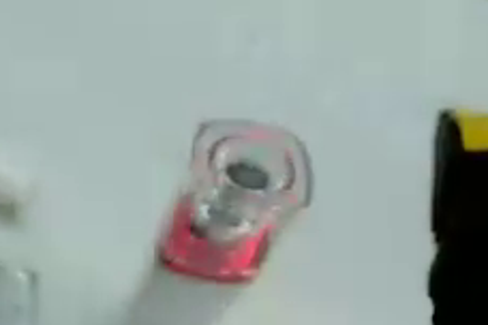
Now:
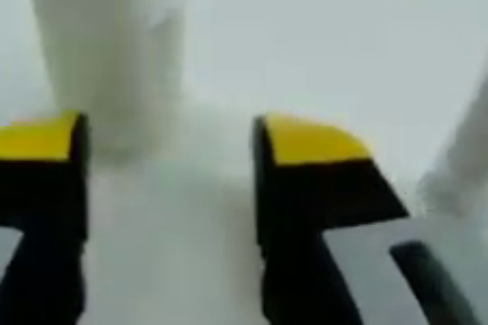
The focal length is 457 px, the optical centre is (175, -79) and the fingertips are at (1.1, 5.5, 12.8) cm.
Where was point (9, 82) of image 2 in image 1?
[103, 291]
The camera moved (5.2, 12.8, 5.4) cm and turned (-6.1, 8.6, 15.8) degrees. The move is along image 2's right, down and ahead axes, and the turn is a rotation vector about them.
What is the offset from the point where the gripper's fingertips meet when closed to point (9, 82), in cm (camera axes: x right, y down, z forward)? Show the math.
In image 1: (103, 291)
Lens distortion: too large to triangulate
Depth ≈ 16.3 cm
Right of the camera ≈ -6.5 cm
Down from the camera ≈ 6.3 cm
From the fingertips = (right, down, depth) − fingertips = (-6.5, 6.3, 16.3) − (1.1, 5.5, 12.8) = (-7.6, 0.8, 3.5) cm
Between the fingers? no
